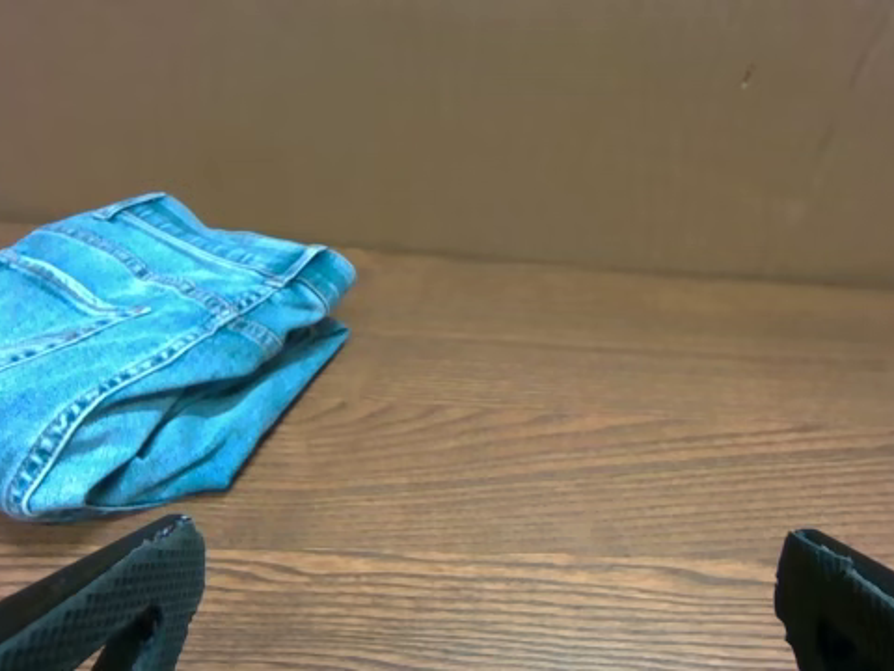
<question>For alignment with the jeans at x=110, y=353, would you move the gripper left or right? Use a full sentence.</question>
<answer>With respect to the fingers, the jeans at x=110, y=353 is located on the left.</answer>
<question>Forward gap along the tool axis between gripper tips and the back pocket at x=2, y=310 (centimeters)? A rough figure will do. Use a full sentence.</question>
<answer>The fingertips would draw even with the back pocket at x=2, y=310 after a forward move of 25 cm.</answer>
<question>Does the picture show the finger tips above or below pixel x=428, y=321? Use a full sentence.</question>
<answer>The finger tips appear below pixel x=428, y=321 in the picture.</answer>
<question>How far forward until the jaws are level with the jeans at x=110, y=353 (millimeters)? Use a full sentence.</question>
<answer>The forward offset of the jeans at x=110, y=353 from the gripper's fingertips along the gripper's axis is 203 mm.</answer>
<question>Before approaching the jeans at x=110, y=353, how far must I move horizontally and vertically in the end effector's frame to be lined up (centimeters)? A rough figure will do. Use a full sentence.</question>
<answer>To line the gripper up with the jeans at x=110, y=353 in its own frame, it should move 20 cm left and 7 cm down.</answer>
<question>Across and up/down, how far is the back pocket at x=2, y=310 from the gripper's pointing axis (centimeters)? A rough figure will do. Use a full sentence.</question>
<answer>In the gripper's own frame, pointing the fingers straight at the back pocket at x=2, y=310 calls for a shift of 29 cm left and 7 cm down.</answer>
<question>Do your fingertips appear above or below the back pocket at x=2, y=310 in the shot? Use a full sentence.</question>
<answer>In the shot, the fingertips are below the back pocket at x=2, y=310.</answer>
